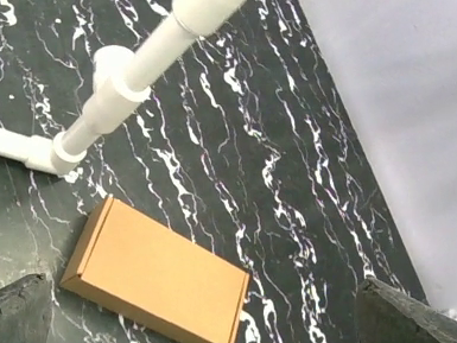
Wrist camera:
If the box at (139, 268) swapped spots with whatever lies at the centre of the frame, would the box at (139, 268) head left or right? right
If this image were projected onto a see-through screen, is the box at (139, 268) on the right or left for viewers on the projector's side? left
